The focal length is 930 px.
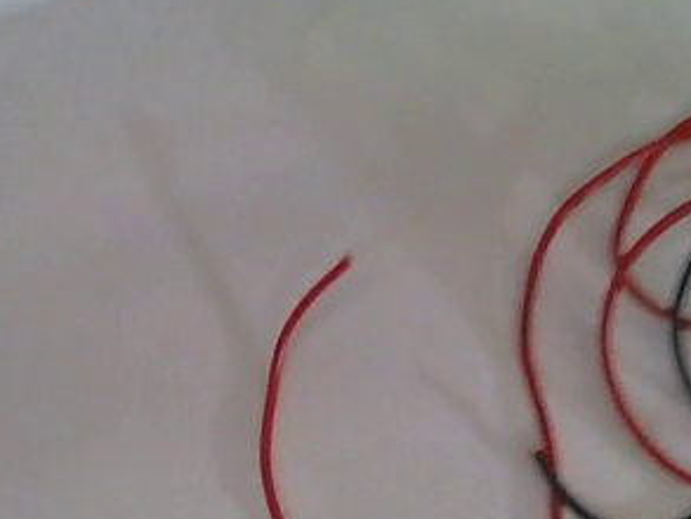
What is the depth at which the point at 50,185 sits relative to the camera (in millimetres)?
296

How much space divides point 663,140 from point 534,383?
0.259ft

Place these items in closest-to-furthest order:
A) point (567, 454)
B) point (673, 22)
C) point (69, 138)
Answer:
point (567, 454)
point (673, 22)
point (69, 138)

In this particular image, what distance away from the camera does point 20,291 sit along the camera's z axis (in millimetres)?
289

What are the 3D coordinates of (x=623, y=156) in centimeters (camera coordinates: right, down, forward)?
(8.0, -2.9, 27.1)

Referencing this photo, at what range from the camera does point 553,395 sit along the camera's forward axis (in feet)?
0.848

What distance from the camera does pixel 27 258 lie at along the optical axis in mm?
292

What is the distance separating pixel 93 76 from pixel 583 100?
15.5 centimetres

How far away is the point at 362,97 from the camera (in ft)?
0.943

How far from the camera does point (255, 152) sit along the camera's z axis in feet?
0.946

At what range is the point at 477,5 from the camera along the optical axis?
0.947ft

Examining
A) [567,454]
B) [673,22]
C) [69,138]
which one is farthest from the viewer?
[69,138]

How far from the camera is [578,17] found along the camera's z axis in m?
0.283

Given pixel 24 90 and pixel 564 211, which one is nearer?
pixel 564 211

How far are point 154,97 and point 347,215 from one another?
0.075 meters

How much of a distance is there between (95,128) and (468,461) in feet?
0.513

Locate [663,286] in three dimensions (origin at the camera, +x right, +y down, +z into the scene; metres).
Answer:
(0.089, 0.008, 0.261)

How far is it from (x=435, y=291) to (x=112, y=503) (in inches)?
4.49

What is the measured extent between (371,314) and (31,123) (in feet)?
0.423

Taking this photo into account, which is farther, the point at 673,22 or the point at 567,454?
the point at 673,22

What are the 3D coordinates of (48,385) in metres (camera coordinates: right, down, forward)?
(-0.091, 0.039, 0.281)

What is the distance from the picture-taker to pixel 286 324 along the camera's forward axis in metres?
0.272

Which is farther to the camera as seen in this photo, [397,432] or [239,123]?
[239,123]
